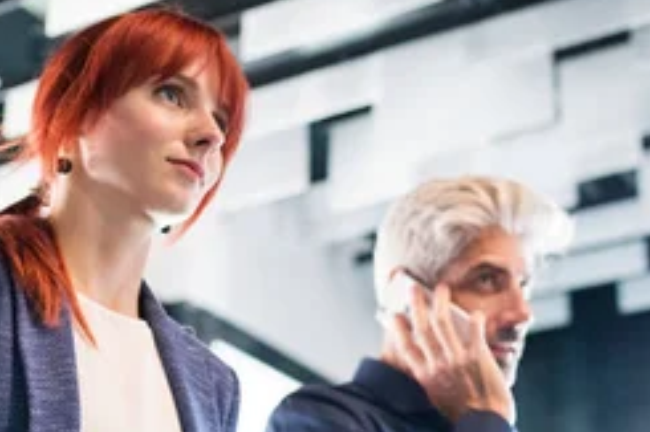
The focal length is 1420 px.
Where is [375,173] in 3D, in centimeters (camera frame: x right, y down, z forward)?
(14, -12, 395)

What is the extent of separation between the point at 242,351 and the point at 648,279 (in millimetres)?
1529

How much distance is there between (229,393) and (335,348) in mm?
3820

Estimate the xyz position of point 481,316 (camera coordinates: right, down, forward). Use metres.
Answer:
(0.20, 0.13, 1.76)

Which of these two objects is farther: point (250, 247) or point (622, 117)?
point (250, 247)

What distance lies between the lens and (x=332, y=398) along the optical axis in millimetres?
1639

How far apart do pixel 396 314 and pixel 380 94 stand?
1971mm

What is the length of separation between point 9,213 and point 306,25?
2.30 m

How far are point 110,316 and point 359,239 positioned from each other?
13.6 feet

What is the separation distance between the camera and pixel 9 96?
151 inches

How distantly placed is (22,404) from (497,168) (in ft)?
10.6

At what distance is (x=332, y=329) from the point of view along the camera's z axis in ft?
16.6

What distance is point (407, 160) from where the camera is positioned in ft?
12.6

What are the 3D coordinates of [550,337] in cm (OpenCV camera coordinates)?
(86, 47, 538)

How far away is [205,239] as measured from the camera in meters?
4.32

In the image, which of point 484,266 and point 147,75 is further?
point 484,266

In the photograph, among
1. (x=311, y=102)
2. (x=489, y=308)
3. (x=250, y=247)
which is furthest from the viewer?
(x=250, y=247)

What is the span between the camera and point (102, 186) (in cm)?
118

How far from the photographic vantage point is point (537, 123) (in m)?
3.66

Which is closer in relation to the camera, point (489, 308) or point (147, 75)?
point (147, 75)

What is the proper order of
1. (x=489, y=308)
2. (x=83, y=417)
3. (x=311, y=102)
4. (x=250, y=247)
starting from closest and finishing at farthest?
(x=83, y=417), (x=489, y=308), (x=311, y=102), (x=250, y=247)

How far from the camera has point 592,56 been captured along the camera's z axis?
12.4ft

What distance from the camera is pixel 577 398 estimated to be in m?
5.26
